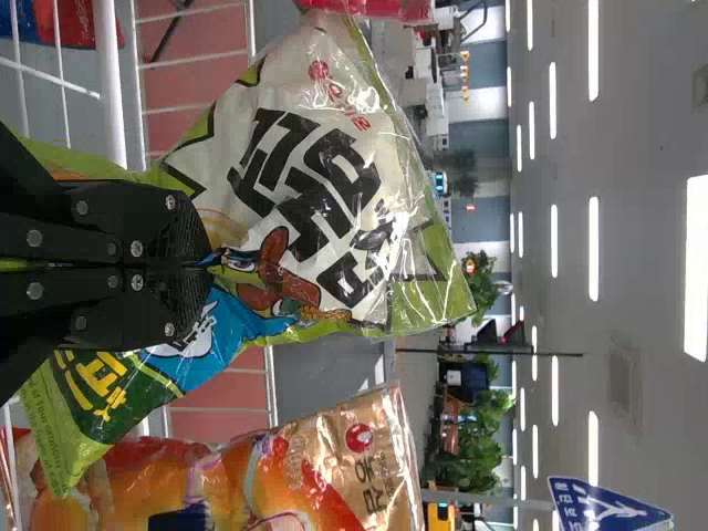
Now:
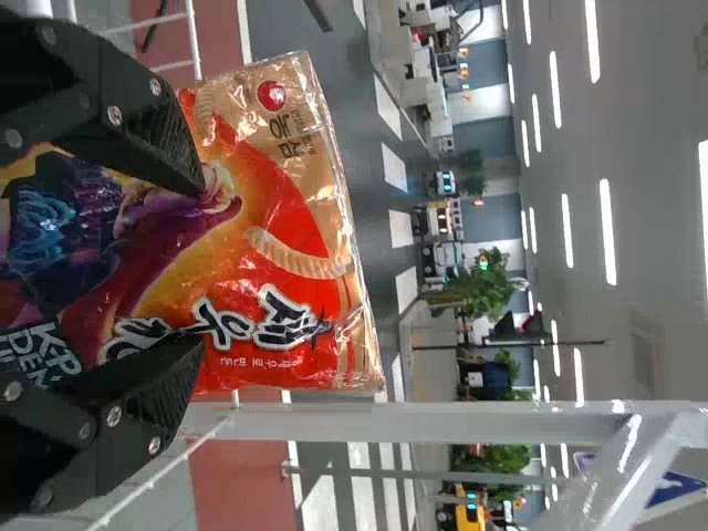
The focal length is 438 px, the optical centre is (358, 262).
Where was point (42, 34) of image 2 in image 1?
moved
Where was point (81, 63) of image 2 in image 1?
out of view
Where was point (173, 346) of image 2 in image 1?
out of view
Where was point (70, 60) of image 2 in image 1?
out of view
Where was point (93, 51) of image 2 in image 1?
moved
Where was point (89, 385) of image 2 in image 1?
on the gripper
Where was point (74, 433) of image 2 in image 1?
on the gripper
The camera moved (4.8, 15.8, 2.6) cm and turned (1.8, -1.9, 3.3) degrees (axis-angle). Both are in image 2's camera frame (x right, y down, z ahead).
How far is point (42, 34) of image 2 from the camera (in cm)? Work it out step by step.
Same point in image 1: it moved, so can't triangulate
Depth ≈ 9.2 cm
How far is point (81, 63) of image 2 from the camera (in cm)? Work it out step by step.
Same point in image 1: out of view, so can't triangulate
Depth ≈ 10.0 cm
